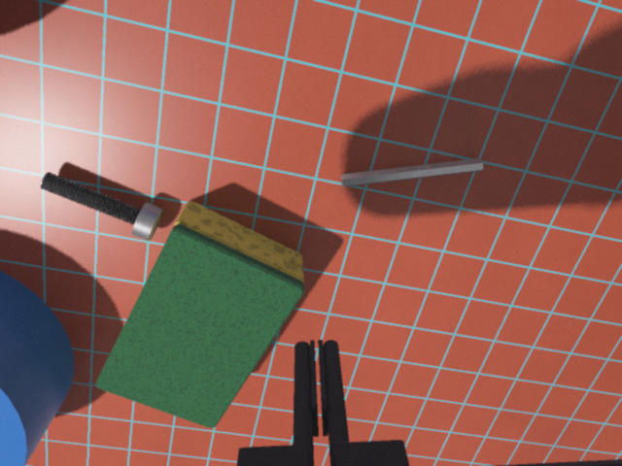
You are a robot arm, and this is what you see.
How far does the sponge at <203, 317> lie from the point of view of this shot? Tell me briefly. Looks like 18.9 cm.
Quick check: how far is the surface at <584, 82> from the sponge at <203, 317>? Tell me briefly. About 18.4 cm.
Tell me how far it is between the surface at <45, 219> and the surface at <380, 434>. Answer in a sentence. I get 21.0 cm.
